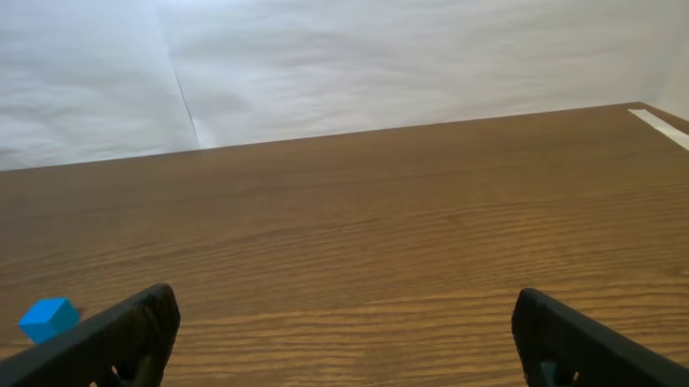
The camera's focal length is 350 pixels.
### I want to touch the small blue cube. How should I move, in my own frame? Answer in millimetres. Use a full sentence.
My fingers reach the small blue cube once I move 253 mm to the left, 158 mm down and 137 mm forward.

